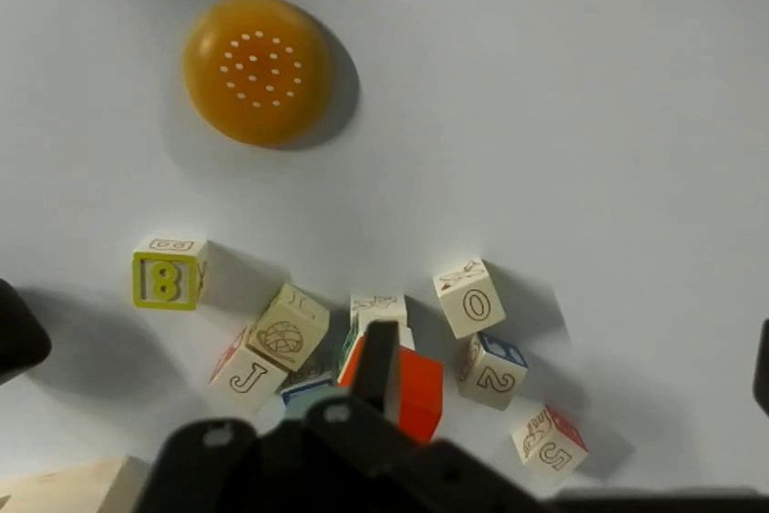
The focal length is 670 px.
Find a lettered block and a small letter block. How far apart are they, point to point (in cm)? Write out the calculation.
Lettered block: at (470, 302), depth ≈ 37.0 cm
Small letter block: at (550, 447), depth ≈ 40.6 cm
Difference in the image plane ≈ 10.3 cm
Depth difference = 40.6 - 37.0 = 3.6 cm
Straight-line distance = sqrt(difference in the image plane^2 + depth difference^2) = sqrt(10.3^2 + 3.6^2) = 10.9 cm
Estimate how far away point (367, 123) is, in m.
0.36
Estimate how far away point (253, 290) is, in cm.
38.0
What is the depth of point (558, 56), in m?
0.36
